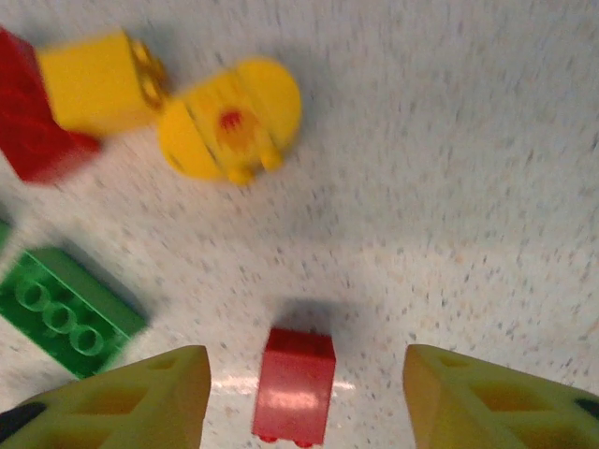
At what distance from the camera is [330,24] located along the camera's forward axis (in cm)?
18.0

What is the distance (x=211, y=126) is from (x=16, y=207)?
118 millimetres

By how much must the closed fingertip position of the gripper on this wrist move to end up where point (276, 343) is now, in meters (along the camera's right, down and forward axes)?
(-0.012, 0.017, 0.071)

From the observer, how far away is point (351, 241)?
0.184 metres

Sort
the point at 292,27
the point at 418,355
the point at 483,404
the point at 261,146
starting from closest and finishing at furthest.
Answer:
1. the point at 483,404
2. the point at 418,355
3. the point at 261,146
4. the point at 292,27

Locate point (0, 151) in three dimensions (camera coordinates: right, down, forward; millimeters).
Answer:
(-134, -34, 161)

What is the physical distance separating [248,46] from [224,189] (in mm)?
72

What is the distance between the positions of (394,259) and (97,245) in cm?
15.1

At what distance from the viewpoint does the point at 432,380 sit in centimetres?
7.5

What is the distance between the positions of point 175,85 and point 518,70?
170 millimetres

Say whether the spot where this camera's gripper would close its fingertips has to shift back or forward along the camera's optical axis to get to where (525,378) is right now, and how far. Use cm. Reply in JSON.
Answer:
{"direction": "back", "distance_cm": 2.3}

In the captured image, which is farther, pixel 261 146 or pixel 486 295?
pixel 486 295

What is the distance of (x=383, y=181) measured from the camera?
18.2 cm

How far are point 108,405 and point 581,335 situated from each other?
0.213m

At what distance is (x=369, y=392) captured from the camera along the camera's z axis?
7.33 inches

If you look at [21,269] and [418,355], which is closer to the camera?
[418,355]

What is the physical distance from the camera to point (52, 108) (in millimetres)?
153

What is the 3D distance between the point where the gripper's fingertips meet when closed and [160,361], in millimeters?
35

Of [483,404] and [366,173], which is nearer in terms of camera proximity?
[483,404]

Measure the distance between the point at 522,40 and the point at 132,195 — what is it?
0.687 feet

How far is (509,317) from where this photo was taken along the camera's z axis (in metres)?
0.184

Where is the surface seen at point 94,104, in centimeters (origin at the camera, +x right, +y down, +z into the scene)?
(-8.7, -5.2, 15.2)

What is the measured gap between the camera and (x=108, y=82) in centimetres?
15.2

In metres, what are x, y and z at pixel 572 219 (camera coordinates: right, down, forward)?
(0.136, -0.004, 0.182)

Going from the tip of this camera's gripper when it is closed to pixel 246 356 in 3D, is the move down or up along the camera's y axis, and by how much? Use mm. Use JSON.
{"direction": "down", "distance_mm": 31}

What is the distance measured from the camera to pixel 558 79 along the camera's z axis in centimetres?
17.9

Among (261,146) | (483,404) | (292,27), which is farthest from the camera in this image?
(292,27)
